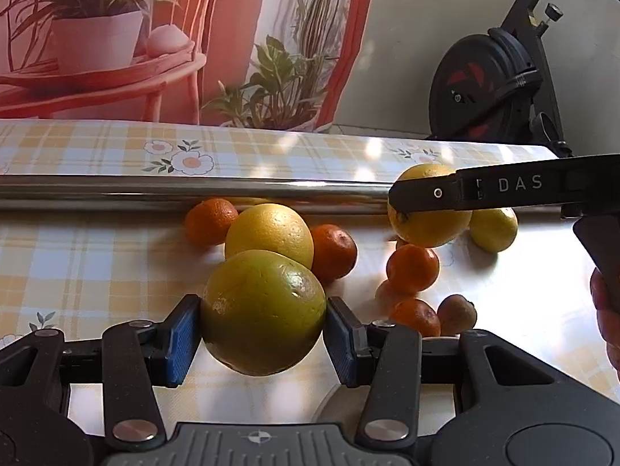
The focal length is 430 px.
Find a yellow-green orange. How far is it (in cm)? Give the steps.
Location: (276, 227)
Opposite edges: (230, 228), (311, 238)
Size in the image = sqrt((311 - 230)^2 + (238 - 228)^2) = 82 px
Physical size: about 5.0 cm
Distance = focal length * physical size / size in the image = 430 * 5.0 / 82 = 26.2 cm
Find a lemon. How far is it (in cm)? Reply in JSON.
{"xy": [263, 302], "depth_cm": 12.5}
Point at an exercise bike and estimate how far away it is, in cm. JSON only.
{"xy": [491, 91], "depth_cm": 113.5}
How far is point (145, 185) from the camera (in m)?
0.298
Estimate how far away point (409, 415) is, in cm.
6.4
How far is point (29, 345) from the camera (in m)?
0.085
